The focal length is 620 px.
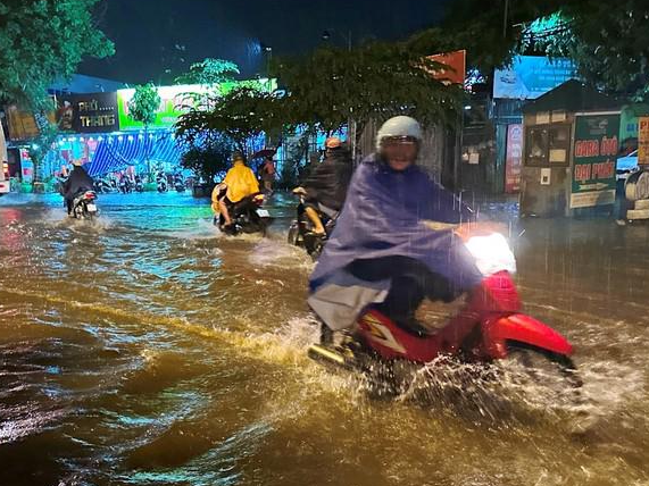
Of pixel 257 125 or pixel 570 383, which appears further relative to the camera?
pixel 257 125

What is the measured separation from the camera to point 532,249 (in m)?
9.07

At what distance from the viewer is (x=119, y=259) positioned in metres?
9.14

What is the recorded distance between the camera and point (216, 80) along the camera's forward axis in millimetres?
21884

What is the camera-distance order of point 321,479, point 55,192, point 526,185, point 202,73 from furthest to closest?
point 55,192, point 202,73, point 526,185, point 321,479

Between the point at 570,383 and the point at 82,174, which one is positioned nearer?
the point at 570,383

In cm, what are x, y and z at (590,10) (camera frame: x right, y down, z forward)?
(558, -488, 1310)

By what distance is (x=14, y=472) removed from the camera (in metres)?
3.20

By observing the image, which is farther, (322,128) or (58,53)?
(58,53)

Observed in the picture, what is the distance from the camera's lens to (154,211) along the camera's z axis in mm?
16167

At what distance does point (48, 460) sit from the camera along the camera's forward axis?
332 cm

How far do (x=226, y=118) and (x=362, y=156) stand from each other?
13.8 ft

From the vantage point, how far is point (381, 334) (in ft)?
12.6

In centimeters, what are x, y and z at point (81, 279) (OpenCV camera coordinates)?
(-304, 46, 776)

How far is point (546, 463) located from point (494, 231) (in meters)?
1.25

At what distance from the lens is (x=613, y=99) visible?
11.4 metres

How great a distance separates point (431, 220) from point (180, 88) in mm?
22005

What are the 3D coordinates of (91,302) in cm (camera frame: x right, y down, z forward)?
(-250, 64, 666)

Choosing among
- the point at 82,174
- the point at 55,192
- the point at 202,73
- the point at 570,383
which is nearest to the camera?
the point at 570,383

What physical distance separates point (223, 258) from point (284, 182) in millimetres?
13184

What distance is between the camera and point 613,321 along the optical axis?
5.64 m

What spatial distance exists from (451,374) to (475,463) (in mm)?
845

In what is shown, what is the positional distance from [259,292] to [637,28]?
1161 cm
